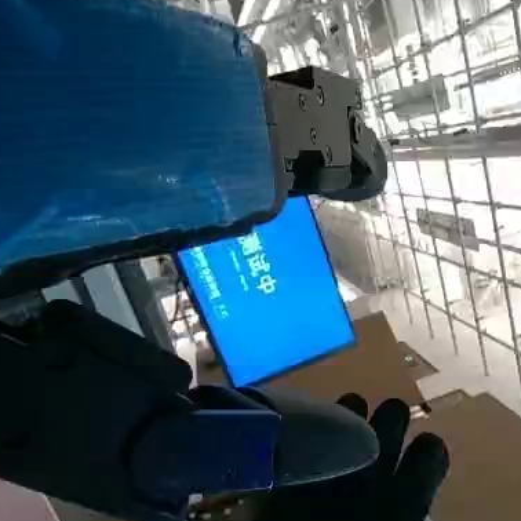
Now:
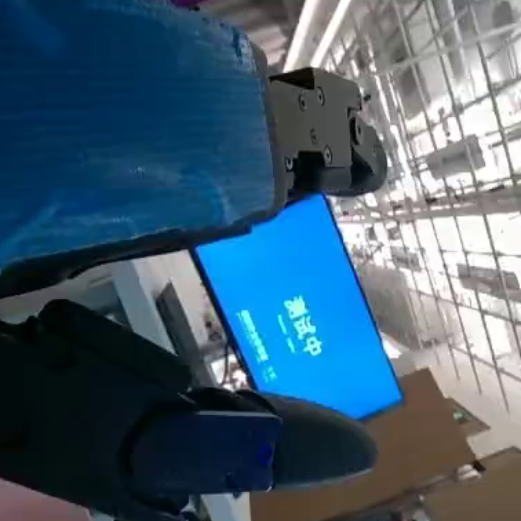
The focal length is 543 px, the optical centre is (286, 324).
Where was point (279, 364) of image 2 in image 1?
[231, 302]
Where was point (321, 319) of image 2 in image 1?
[276, 257]
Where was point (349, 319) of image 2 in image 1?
[305, 257]
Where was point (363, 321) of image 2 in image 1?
[319, 261]
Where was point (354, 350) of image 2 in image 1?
[309, 290]
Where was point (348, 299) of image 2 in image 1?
[304, 237]
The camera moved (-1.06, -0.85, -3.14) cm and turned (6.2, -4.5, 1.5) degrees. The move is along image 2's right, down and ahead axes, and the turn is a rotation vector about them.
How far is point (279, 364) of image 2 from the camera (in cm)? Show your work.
In image 1: (231, 302)
Lens distortion: small
Without the rotation = (231, 302) rotated by (-6.2, 4.5, -1.5) degrees = (274, 362)
Disparity in x = 274 - 279 = -5 px, too small to triangulate
Estimated depth ≈ 135.8 cm
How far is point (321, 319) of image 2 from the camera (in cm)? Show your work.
In image 1: (276, 257)
Lens distortion: small
Without the rotation = (276, 257) rotated by (-6.2, 4.5, -1.5) degrees = (318, 316)
Disparity in x = 318 - 321 = -3 px, too small to triangulate
Estimated depth ≈ 136.3 cm
